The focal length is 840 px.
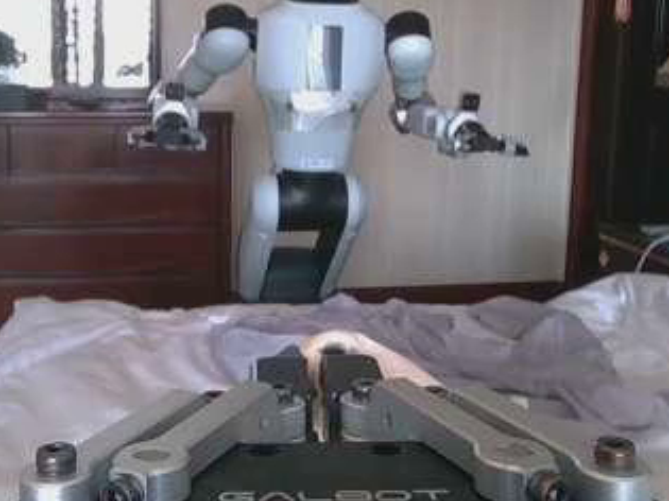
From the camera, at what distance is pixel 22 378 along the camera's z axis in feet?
3.778

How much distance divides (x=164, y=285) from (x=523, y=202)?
1.677 m

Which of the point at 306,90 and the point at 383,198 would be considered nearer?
the point at 306,90

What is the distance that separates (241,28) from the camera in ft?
5.891

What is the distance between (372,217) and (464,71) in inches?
29.07

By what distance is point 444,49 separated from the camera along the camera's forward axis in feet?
11.651

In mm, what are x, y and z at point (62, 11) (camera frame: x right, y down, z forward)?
(-1047, -921, 3082)

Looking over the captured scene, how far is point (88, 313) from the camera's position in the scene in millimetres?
1408

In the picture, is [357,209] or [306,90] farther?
[357,209]

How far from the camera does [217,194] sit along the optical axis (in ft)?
9.834

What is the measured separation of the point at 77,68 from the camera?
3147 mm

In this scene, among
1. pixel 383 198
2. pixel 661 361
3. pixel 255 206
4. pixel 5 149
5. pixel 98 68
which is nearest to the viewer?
pixel 661 361

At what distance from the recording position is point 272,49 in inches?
69.69

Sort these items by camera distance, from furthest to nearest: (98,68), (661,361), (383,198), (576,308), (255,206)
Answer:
(383,198) → (98,68) → (255,206) → (576,308) → (661,361)

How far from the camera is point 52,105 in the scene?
9.393ft

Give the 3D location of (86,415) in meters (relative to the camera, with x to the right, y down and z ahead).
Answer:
(-0.313, 0.206, 1.047)

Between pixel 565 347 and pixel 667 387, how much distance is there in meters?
0.151

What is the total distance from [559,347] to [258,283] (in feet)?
3.328

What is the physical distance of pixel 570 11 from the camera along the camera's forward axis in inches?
142.91

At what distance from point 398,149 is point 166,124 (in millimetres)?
2084

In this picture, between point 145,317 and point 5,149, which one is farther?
point 5,149

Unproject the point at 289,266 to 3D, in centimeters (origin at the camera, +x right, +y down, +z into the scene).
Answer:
(-12.2, 3.9, 223.6)

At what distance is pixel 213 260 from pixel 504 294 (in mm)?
1444
